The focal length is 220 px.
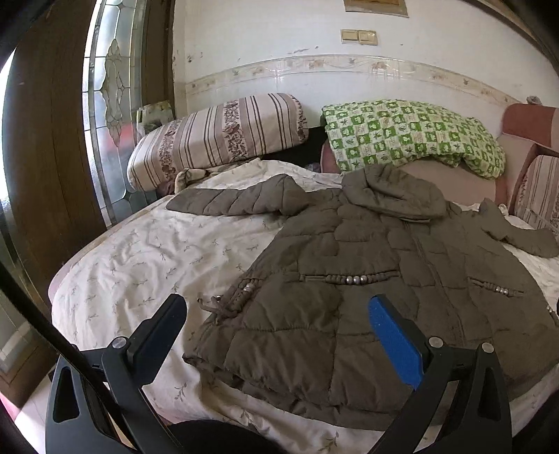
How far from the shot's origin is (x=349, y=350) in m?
0.162

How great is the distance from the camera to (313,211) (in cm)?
43.8

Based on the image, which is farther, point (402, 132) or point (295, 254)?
point (402, 132)

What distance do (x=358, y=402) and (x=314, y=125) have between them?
102.7 cm

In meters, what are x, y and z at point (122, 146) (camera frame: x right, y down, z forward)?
(-0.747, -0.420, 0.767)

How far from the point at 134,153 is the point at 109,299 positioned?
0.772m

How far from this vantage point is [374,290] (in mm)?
229

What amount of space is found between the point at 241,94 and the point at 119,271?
1032mm

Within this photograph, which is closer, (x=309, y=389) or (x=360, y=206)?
(x=309, y=389)

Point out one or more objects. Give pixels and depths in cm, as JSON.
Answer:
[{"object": "striped pillow", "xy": [217, 136], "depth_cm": 70.0}]

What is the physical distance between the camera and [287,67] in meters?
0.816

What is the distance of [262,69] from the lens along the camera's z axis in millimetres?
853

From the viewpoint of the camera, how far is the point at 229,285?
0.905 ft

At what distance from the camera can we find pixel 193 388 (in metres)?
0.143

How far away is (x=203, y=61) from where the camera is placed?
89.9cm

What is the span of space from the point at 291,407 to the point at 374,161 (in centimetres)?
66.9

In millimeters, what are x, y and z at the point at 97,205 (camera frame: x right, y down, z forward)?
(-794, -125, 689)

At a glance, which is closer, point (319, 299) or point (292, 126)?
point (319, 299)
